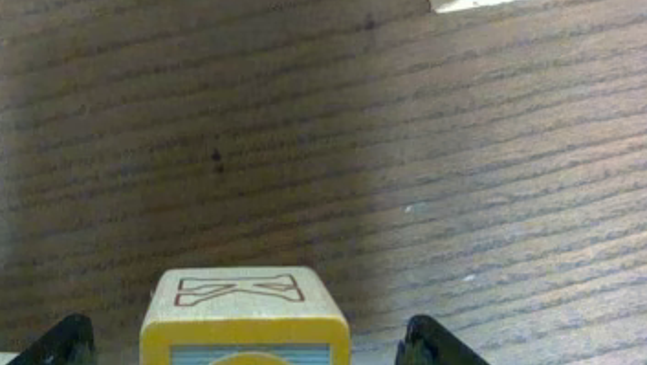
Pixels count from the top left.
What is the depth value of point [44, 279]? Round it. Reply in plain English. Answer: Roughly 11 cm.
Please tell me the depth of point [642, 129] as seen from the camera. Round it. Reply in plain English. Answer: Its depth is about 13 cm.
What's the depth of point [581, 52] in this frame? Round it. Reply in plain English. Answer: 12 cm or so.
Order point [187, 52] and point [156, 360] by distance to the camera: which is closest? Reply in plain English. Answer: The nearer one is point [156, 360].
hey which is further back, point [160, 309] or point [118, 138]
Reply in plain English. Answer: I think point [118, 138].
